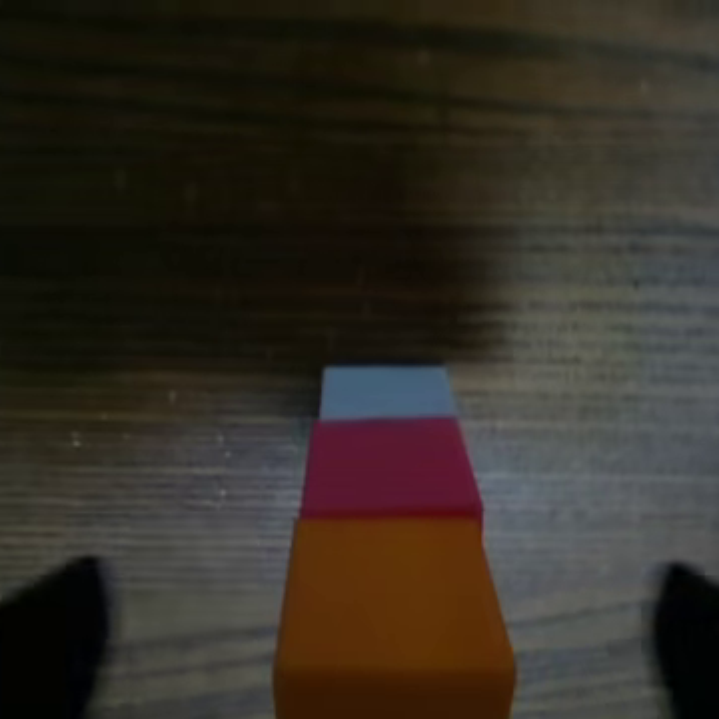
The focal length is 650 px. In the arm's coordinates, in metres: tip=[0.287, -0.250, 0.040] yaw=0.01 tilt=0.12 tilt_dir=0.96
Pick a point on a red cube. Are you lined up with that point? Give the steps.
Red cube: at (390, 474)
Where the gripper would land: (364, 438)
Gap right in the picture ~ 0.003 m
Gap up in the picture ~ 0.016 m, ignoring height (the point only appears below the landing spot because of the viewpoint)
Picture right, in the arm's axes = (cos(yaw), sin(yaw)) = (cos(0.01), sin(0.01)) = (1.000, 0.010)
Picture up, in the arm's axes = (-sin(yaw), cos(yaw)) = (-0.010, 1.000)
Move = gap right * picture right + gap up * picture up = 0.003 * (1.000, 0.010) + 0.016 * (-0.010, 1.000) = (0.003, 0.016) m
Goal = tip + move = (0.287, -0.250) + (0.003, 0.016) = (0.290, -0.234) m
Distance to move = sqrt(0.003**2 + 0.016**2) = 0.016 m
Lined up (within 0.02 m)? 0.016 < 0.02, so yes
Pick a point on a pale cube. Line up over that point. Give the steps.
Pale cube: at (386, 392)
Where the gripper would land: (364, 438)
Gap right in the picture ~ 0.004 m
Gap up in the picture ~ 0.017 m
Picture right, in the arm's axes = (cos(yaw), sin(yaw)) = (cos(0.01), sin(0.01)) = (1.000, 0.010)
Picture up, in the arm's axes = (-sin(yaw), cos(yaw)) = (-0.010, 1.000)
Move = gap right * picture right + gap up * picture up = 0.004 * (1.000, 0.010) + 0.017 * (-0.010, 1.000) = (0.004, 0.017) m
Goal = tip + move = (0.287, -0.250) + (0.004, 0.017) = (0.291, -0.233) m
Distance to move = sqrt(0.004**2 + 0.017**2) = 0.017 m
Lined up to begin with (within 0.02 m)? 0.017 < 0.02, so yes
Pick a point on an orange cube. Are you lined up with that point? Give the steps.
Orange cube: at (394, 612)
Where the gripper would land: (364, 438)
Gap right in the picture ~ 0.001 m
Gap up in the picture ~ 0.014 m, ignoring height (the point only appears below the landing spot because of the viewpoint)
Picture right, in the arm's axes = (cos(yaw), sin(yaw)) = (cos(0.01), sin(0.01)) = (1.000, 0.010)
Picture up, in the arm's axes = (-sin(yaw), cos(yaw)) = (-0.010, 1.000)
Move = gap right * picture right + gap up * picture up = 0.001 * (1.000, 0.010) + 0.014 * (-0.010, 1.000) = (0.001, 0.014) m
Goal = tip + move = (0.287, -0.250) + (0.001, 0.014) = (0.288, -0.236) m
Distance to move = sqrt(0.001**2 + 0.014**2) = 0.014 m
Lined up (within 0.02 m)? 0.014 < 0.02, so yes
